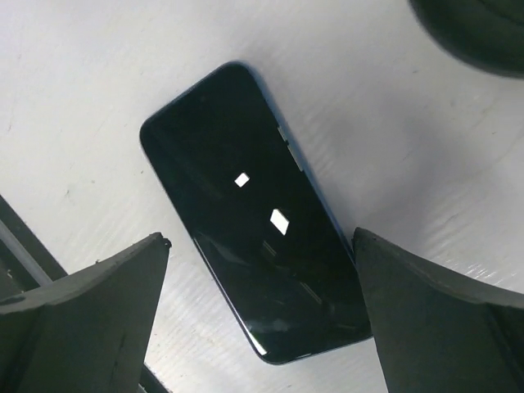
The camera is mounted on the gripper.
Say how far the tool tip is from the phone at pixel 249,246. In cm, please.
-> 1.6 cm
